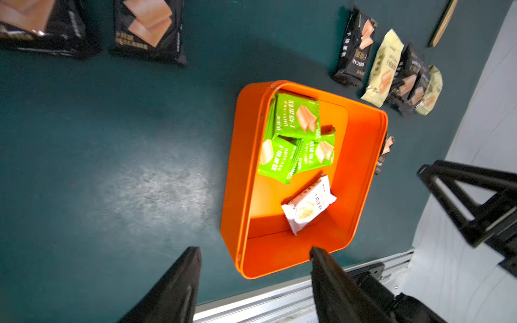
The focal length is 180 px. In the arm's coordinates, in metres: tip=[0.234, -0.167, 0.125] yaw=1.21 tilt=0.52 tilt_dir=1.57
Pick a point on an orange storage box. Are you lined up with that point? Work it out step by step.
Orange storage box: at (264, 247)
Going straight down, the gripper lands at: (205, 178)
Error right in the picture: about 0.063 m
Error up in the picture: about -0.095 m
Picture right, in the arm's axes = (cos(yaw), sin(yaw)) = (cos(1.21), sin(1.21)) = (0.353, 0.936)
Picture up, in the arm's axes = (-sin(yaw), cos(yaw)) = (-0.936, 0.353)
Move = error right * picture right + error up * picture up = 0.063 * (0.353, 0.936) + (-0.095) * (-0.936, 0.353) = (0.111, 0.025) m
New position = tip + move = (0.234, -0.167) + (0.111, 0.025) = (0.345, -0.142) m
Length of the move = sqrt(0.111^2 + 0.025^2) = 0.114 m
Lined up (within 0.02 m)? 0.114 >= 0.02, so no
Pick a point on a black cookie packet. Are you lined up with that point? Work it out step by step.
Black cookie packet: at (148, 20)
Going straight down, the gripper lands at: (205, 178)
Error right in the picture: about -0.033 m
Error up in the picture: about 0.125 m
Picture right, in the arm's axes = (cos(yaw), sin(yaw)) = (cos(1.21), sin(1.21)) = (0.353, 0.936)
Picture up, in the arm's axes = (-sin(yaw), cos(yaw)) = (-0.936, 0.353)
Move = error right * picture right + error up * picture up = -0.033 * (0.353, 0.936) + 0.125 * (-0.936, 0.353) = (-0.129, 0.013) m
New position = tip + move = (0.234, -0.167) + (-0.129, 0.013) = (0.105, -0.154) m
Length of the move = sqrt((-0.129)^2 + 0.013^2) = 0.130 m
Lined up (within 0.02 m)? 0.130 >= 0.02, so no
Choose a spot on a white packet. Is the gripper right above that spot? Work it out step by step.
White packet: at (311, 202)
Going straight down, the gripper lands at: (205, 178)
Error right in the picture: about 0.140 m
Error up in the picture: about -0.055 m
Picture right, in the arm's axes = (cos(yaw), sin(yaw)) = (cos(1.21), sin(1.21)) = (0.353, 0.936)
Picture up, in the arm's axes = (-sin(yaw), cos(yaw)) = (-0.936, 0.353)
Move = error right * picture right + error up * picture up = 0.140 * (0.353, 0.936) + (-0.055) * (-0.936, 0.353) = (0.101, 0.112) m
New position = tip + move = (0.234, -0.167) + (0.101, 0.112) = (0.335, -0.055) m
Length of the move = sqrt(0.101^2 + 0.112^2) = 0.151 m
Lined up (within 0.02 m)? 0.151 >= 0.02, so no
